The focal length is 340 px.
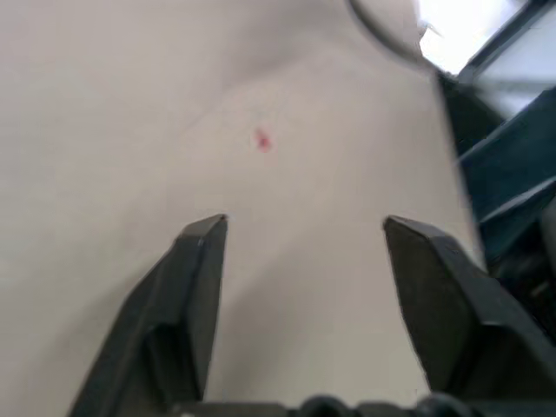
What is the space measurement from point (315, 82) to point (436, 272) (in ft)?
0.686

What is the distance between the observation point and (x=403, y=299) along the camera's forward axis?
0.291 ft

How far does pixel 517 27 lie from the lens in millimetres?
1084

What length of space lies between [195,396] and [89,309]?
0.065 metres

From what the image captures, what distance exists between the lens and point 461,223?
0.240m

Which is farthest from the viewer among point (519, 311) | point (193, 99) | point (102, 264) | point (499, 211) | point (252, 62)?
point (499, 211)

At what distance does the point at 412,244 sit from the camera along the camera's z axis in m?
0.085

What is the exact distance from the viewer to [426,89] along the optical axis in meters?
0.327

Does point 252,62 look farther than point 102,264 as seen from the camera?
Yes

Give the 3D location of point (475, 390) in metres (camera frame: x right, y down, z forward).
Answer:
(0.041, 0.037, 0.069)

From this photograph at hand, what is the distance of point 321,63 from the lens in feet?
0.885

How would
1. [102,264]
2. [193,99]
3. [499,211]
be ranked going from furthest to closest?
[499,211], [193,99], [102,264]

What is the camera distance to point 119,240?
0.439 feet

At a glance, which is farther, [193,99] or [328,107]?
[328,107]

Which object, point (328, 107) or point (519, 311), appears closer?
point (519, 311)

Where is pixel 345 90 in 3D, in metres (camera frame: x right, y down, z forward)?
(0.053, -0.092, 0.263)

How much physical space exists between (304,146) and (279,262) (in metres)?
0.086

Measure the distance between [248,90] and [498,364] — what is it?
19.2cm

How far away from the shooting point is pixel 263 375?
103 mm

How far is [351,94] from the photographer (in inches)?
10.45

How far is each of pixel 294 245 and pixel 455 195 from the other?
0.158 metres

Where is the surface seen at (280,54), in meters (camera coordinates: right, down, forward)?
(0.003, -0.116, 0.253)

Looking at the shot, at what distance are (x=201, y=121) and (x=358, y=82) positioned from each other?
0.504 ft
